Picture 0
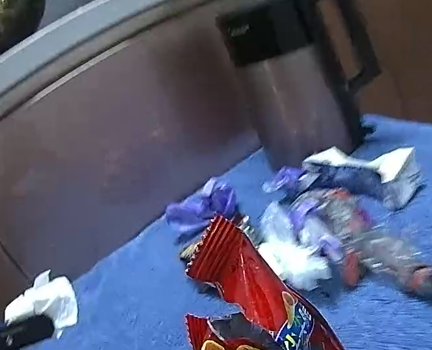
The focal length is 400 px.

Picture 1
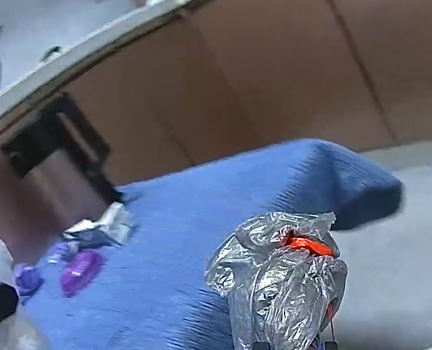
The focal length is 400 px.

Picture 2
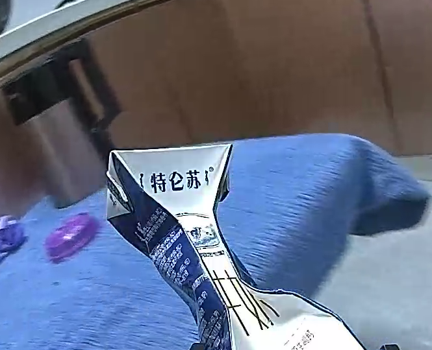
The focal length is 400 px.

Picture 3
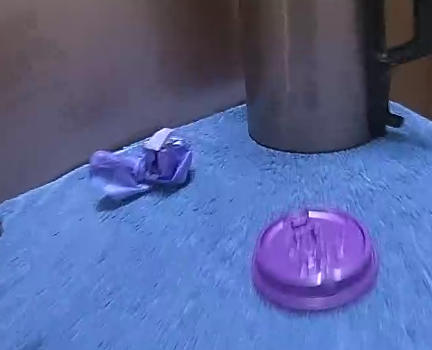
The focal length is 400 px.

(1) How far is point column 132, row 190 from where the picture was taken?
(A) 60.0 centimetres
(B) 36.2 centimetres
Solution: B
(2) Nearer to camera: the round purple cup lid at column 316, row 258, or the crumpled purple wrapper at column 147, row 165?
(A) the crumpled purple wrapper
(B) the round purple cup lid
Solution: B
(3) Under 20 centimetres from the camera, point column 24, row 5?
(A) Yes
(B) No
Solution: B
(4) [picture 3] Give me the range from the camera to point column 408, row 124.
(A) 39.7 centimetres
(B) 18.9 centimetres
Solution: A
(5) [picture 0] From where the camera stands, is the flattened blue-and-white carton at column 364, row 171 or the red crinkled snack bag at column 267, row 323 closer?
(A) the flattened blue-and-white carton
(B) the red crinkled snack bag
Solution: B
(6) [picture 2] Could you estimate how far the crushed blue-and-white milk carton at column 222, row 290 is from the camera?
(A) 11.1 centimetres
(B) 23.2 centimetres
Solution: A
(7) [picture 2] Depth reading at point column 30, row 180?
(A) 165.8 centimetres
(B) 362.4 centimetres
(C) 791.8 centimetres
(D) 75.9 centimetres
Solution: D
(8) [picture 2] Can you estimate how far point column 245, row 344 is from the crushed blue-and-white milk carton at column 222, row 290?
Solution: 2.1 centimetres
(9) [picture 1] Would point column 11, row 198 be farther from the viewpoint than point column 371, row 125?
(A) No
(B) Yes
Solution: A
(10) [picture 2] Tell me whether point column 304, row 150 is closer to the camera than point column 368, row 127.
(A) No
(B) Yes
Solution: B
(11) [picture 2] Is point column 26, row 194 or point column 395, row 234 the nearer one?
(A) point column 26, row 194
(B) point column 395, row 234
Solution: A
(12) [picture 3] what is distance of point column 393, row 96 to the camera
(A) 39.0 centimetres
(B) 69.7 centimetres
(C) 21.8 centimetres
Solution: B
